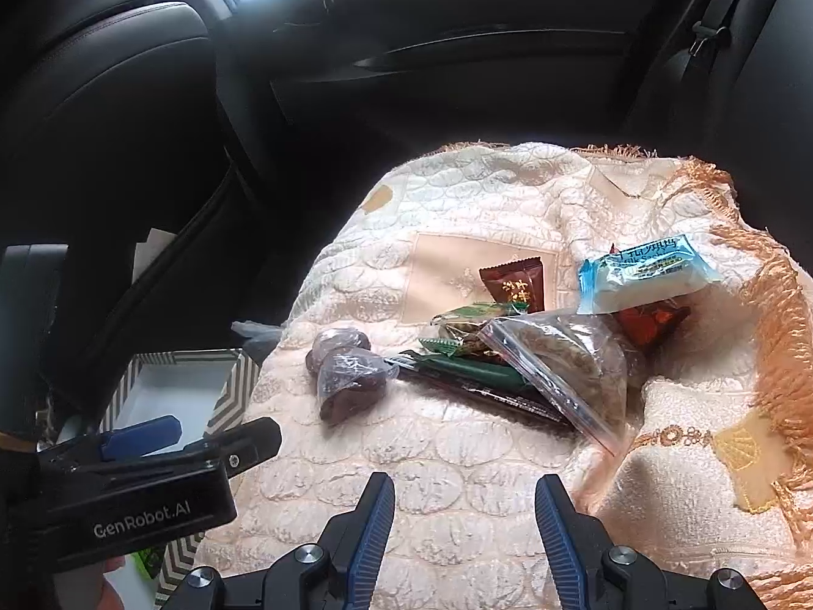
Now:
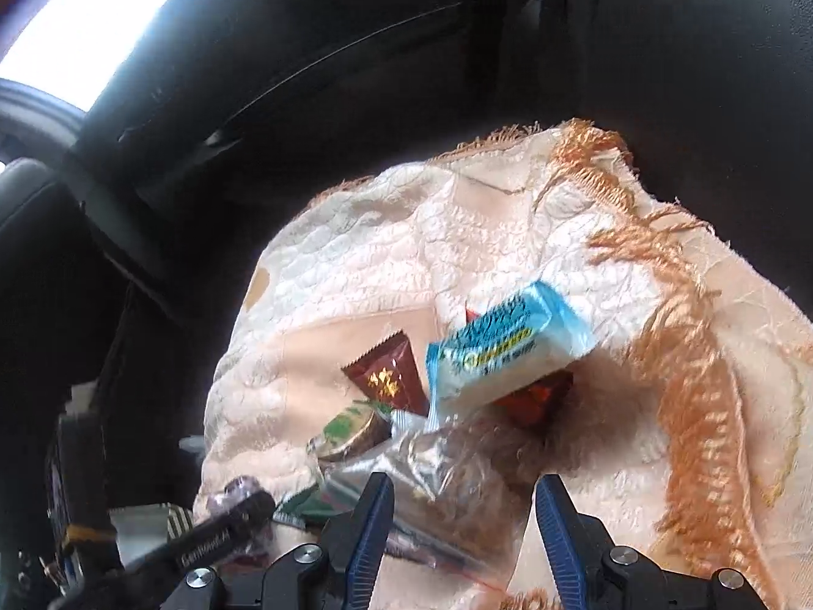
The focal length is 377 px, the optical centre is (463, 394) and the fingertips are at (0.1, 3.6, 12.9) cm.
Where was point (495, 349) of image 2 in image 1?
[651, 266]
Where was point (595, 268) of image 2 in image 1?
[713, 246]
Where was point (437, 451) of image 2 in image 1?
[591, 324]
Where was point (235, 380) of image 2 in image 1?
[355, 258]
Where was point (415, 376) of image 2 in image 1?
[542, 296]
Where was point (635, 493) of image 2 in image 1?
[729, 390]
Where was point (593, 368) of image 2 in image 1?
[710, 300]
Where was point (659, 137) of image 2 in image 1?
[760, 186]
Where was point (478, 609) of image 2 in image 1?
[596, 467]
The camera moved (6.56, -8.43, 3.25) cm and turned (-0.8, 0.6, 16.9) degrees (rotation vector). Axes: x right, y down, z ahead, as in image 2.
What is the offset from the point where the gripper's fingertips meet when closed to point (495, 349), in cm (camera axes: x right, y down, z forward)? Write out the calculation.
Match in image 1: (651, 266)
Lens distortion: too large to triangulate
Depth by eye ≈ 15.2 cm
Right of the camera = (x - centre x) * depth / focal length = (495 - 463) * 15.2 / 377 = 1.3 cm
Down from the camera = (y - centre y) * depth / focal length = (349 - 394) * 15.2 / 377 = -1.8 cm
From the fingertips = (right, down, depth) - fingertips = (1.3, -1.8, 15.2) - (0.1, 3.6, 12.9) = (1.2, -5.4, 2.3) cm
Between the fingers? no
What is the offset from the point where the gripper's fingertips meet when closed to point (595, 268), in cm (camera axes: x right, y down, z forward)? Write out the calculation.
Match in image 1: (713, 246)
Lens distortion: too large to triangulate
Depth by eye ≈ 15.9 cm
Right of the camera ≈ 6.1 cm
Down from the camera ≈ -5.8 cm
From the fingertips = (right, down, depth) - fingertips = (6.1, -5.8, 15.9) - (0.1, 3.6, 12.9) = (6.0, -9.4, 3.0) cm
Between the fingers? no
